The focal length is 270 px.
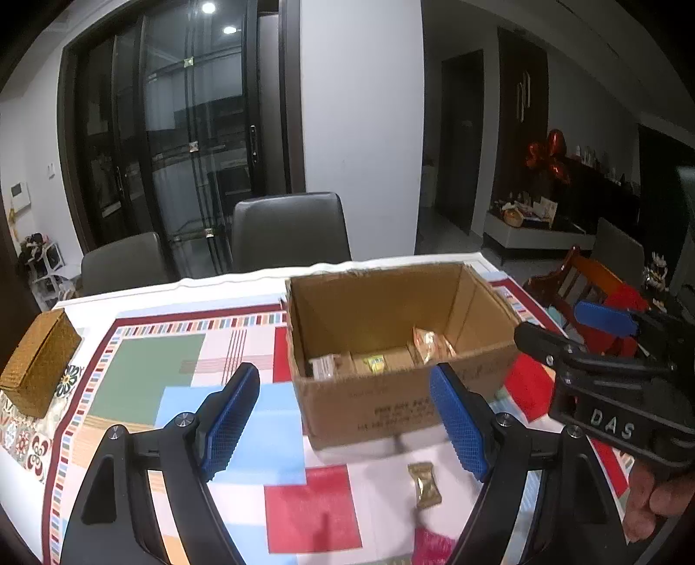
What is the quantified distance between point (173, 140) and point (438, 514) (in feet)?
5.469

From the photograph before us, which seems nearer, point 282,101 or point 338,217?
point 338,217

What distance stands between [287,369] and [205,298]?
29.0 cm

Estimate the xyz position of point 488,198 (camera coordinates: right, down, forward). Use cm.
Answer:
(137.8, -92.5, 216.8)

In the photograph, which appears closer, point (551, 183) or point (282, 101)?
point (282, 101)

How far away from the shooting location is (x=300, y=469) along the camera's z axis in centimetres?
25.3

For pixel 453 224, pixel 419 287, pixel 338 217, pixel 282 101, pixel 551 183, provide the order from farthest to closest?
pixel 453 224, pixel 551 183, pixel 282 101, pixel 338 217, pixel 419 287

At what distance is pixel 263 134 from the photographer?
1107 millimetres

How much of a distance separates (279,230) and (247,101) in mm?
792

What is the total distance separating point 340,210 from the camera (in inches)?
33.08

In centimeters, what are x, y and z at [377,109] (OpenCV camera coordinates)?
(15.4, -86.3, 102.1)

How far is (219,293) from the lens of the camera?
0.549m

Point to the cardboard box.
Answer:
(391, 370)

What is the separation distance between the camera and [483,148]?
205.0cm

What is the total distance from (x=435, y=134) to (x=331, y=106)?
257.6cm

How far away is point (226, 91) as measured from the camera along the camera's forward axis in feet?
3.080

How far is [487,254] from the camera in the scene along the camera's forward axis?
2.241 meters

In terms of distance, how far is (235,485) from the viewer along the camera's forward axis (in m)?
0.228
